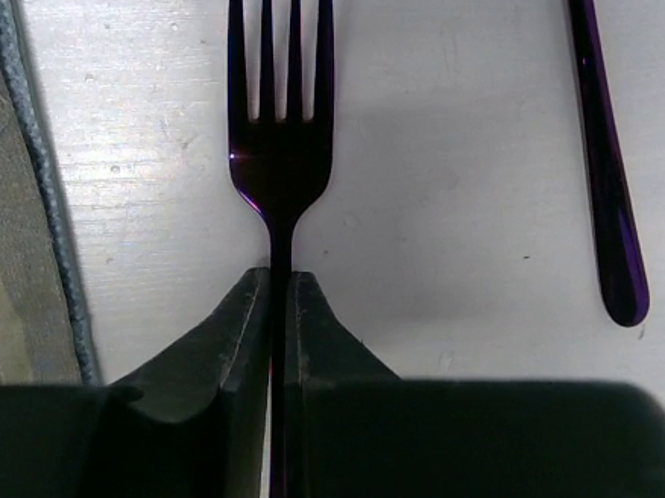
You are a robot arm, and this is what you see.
Which is closer: the point at (x=557, y=249), the point at (x=400, y=53)?
The point at (x=400, y=53).
Say whether the point at (x=82, y=78) is located less than 300 millimetres from the camera that shot this. True or false?
True.
Could you tell me how far apart the point at (x=600, y=151) and the point at (x=82, y=78) really are? Say it as you would aloud.
One hundred eighteen millimetres.
Tell me how far into the scene the point at (x=390, y=261) sits, measured from the camera. Say it as you would aloud.
One hundred fifty millimetres.
Range to the point at (x=61, y=64)? Say it as you would aloud.
One hundred twenty-one millimetres.
Work out how far the point at (x=557, y=249) is from the point at (x=400, y=53). Say it as you would aloud.
Sixty-five millimetres.
